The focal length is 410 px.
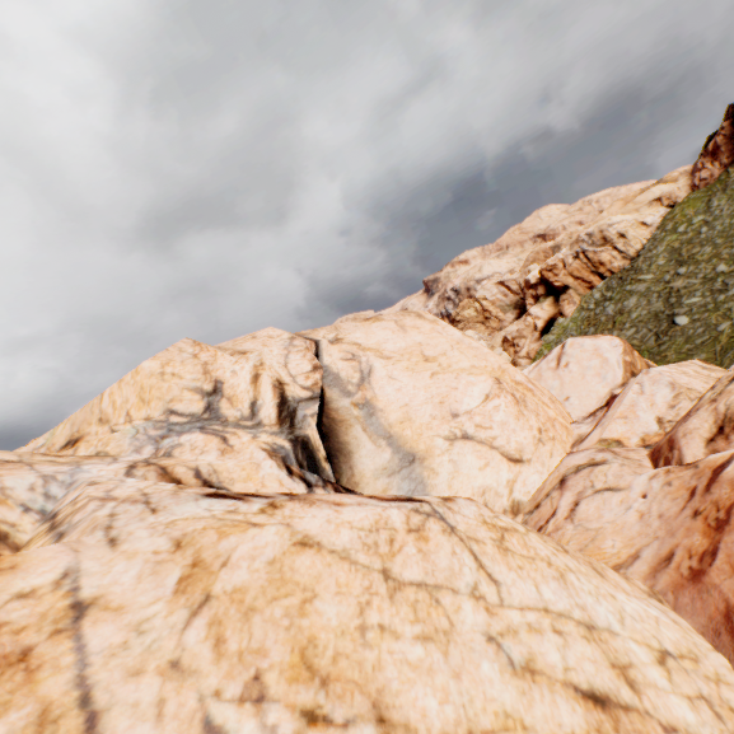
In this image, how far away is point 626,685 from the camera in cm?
428

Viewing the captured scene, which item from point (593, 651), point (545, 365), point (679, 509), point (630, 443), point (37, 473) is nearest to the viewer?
point (593, 651)

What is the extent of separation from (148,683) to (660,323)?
4084 centimetres

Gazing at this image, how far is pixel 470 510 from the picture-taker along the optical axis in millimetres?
6368

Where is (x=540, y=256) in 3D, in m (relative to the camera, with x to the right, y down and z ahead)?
(23.51, -14.91, 56.24)

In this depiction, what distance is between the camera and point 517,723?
11.7 feet

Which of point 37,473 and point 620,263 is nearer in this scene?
point 37,473

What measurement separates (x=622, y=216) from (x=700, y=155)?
9075 millimetres

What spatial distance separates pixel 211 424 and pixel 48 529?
4.04 meters

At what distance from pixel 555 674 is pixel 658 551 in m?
4.06

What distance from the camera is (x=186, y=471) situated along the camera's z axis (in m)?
6.83

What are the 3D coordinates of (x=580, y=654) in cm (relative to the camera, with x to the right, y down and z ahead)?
(239, 323, 444)

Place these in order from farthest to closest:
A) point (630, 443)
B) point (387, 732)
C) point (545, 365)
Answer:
point (545, 365)
point (630, 443)
point (387, 732)

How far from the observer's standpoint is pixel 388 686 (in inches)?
136

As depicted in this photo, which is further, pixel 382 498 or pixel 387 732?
pixel 382 498

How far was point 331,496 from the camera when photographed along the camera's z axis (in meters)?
6.08

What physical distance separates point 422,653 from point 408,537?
4.90ft

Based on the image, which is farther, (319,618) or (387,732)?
(319,618)

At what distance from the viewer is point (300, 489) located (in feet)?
25.0

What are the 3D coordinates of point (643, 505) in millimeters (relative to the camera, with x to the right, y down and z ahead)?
(5328, 2699, 7792)

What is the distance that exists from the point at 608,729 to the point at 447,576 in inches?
76.7

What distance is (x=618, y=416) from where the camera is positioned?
11.7m

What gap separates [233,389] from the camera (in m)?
9.43
